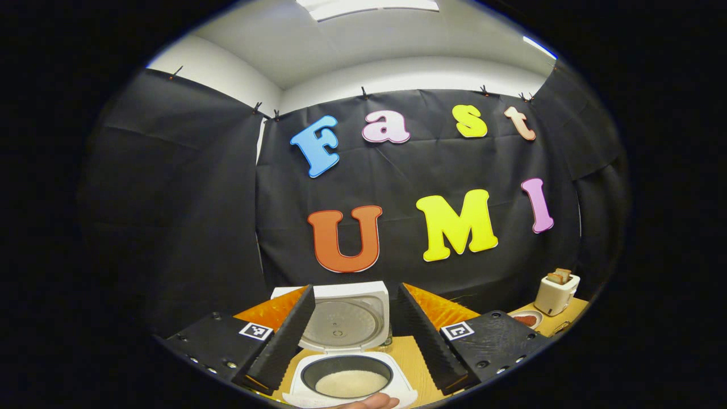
further back: pixel (230,121) or pixel (302,293): pixel (230,121)
range offset pixel (392,216) behind pixel (328,305): 45.6 centimeters
z offset pixel (324,170) from pixel (214,232): 29.0 centimeters
range to pixel (233,255): 57.6 centimeters
